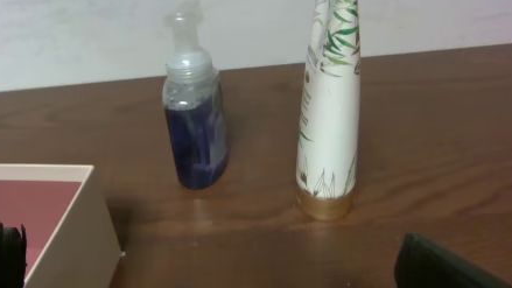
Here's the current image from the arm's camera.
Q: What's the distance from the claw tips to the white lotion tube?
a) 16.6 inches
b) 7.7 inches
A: b
